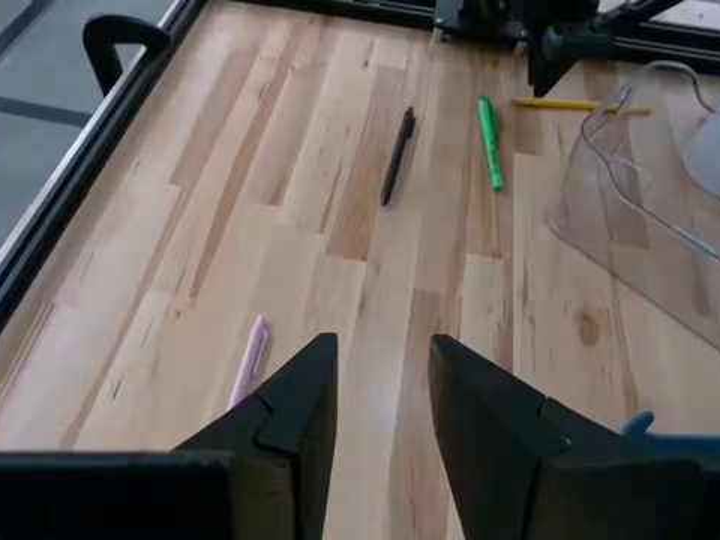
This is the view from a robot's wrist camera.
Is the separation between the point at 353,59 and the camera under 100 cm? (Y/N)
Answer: Y
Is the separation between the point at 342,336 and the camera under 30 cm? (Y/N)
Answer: N
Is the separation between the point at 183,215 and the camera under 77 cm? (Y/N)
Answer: Y
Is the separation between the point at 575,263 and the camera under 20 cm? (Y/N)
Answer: N
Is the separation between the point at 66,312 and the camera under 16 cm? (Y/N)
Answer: N
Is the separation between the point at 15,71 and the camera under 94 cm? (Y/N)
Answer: N
